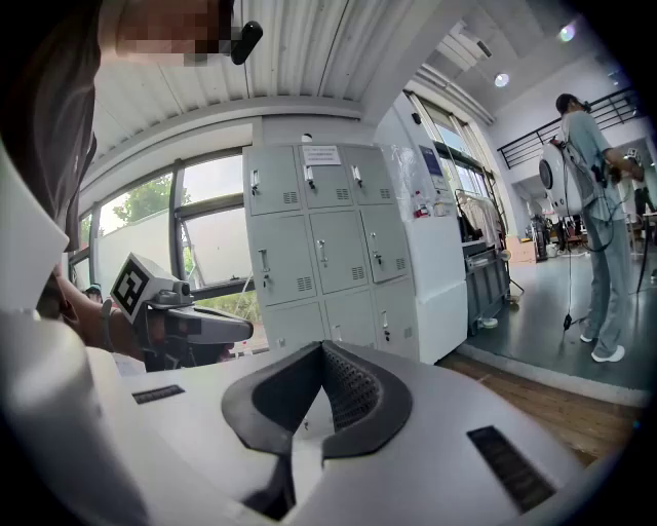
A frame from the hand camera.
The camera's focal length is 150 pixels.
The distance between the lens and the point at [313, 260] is 31in.
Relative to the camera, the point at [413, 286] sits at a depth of 36in.
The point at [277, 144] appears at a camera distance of 30in.
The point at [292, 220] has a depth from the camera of 30in.
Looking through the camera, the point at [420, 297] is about 35in away.
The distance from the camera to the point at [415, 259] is 36in.
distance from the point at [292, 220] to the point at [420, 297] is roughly 35in
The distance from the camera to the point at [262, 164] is 29in.
